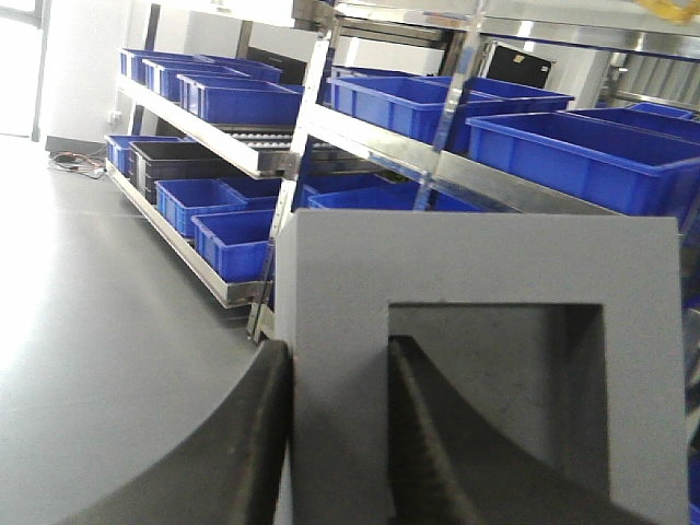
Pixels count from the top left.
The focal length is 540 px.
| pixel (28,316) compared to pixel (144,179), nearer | Pixel (28,316). |
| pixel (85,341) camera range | 6 feet. |
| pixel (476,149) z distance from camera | 4 feet. |
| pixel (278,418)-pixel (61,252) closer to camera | Pixel (278,418). |
